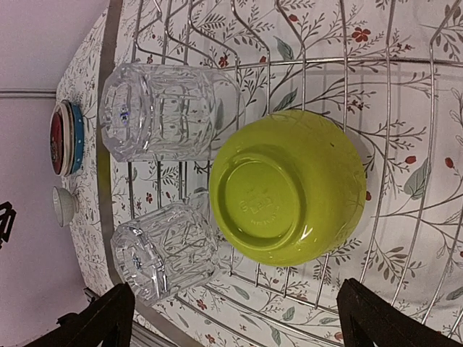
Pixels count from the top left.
Question: To point directly at the dish rack located at (168, 17), which way does the arm need to shift in the wrist camera view, upward or downward? Reply in plain English.
Answer: Aiming the end effector at the dish rack located at (168, 17) requires, in the camera image, a move up.

Question: Moving forward 20 cm along where it's aimed, does the hand stay short of the dish rack located at (168, 17)?
Answer: Yes.

Question: Before grasping the lime-green bowl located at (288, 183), what lateral and vertical alignment move is needed (centimeters)? Reply in plain English.
Answer: In the wrist camera view, aligning the jaws with the lime-green bowl takes a move of 2.8 cm right and 2.7 cm up.

